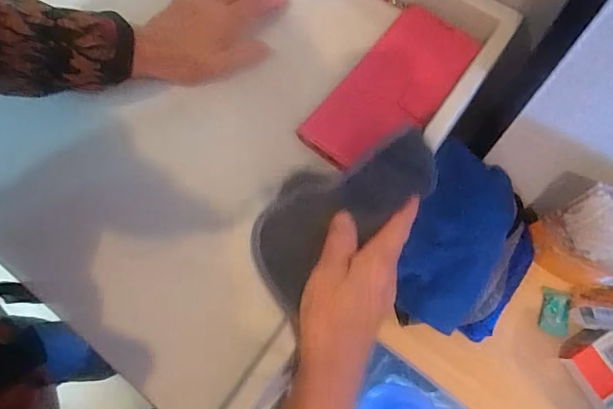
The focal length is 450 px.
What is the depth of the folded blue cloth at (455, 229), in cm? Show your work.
Endpoints: (498, 166), (442, 334)
Real size ≈ 16.9 cm
Apparent size = √((498 - 442)² + (334 - 166)²) = 177 px
Distance from the camera = focal length · real size / apparent size = 450 · 16.9 / 177 = 43.0 cm
